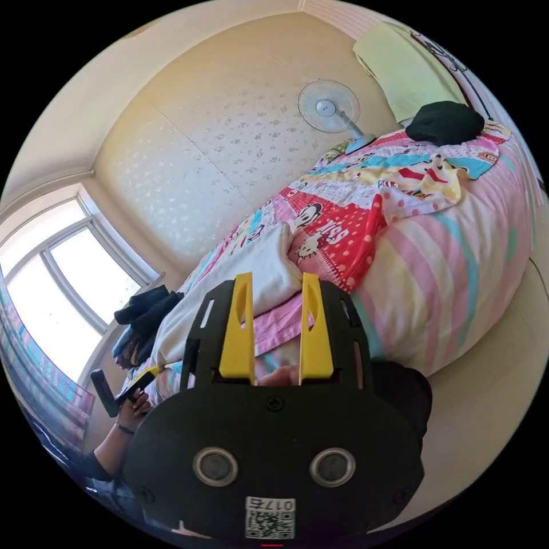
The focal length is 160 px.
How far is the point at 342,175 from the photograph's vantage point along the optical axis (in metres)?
0.565

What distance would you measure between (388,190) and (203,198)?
71.12 inches

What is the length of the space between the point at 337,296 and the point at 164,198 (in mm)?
2111

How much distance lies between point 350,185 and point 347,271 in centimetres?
40.3

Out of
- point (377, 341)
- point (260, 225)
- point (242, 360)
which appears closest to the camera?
point (242, 360)

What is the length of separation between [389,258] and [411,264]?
0.024 meters

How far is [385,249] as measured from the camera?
0.146m

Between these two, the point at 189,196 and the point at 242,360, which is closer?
the point at 242,360

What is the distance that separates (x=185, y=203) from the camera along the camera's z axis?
151.3cm

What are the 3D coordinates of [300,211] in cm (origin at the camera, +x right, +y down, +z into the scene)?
(9.9, -26.3, 57.1)

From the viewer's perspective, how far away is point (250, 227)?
1.099 m

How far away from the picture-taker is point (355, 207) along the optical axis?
26.5 cm

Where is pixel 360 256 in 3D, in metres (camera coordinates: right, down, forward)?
(0.084, -0.024, 0.143)

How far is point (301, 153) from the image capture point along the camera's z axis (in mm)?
1289

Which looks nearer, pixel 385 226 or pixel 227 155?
pixel 385 226

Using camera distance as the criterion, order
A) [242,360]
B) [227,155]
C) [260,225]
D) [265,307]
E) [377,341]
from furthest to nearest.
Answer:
1. [227,155]
2. [260,225]
3. [265,307]
4. [377,341]
5. [242,360]

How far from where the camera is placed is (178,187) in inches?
55.47

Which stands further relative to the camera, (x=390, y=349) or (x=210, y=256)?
(x=210, y=256)

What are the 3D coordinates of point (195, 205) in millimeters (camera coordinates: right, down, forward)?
(-869, -836, 1534)

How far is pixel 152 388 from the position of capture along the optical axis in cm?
33.1

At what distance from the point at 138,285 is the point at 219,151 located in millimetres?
1763

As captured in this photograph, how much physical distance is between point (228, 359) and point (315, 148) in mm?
1849

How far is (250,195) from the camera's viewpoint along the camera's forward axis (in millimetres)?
1519
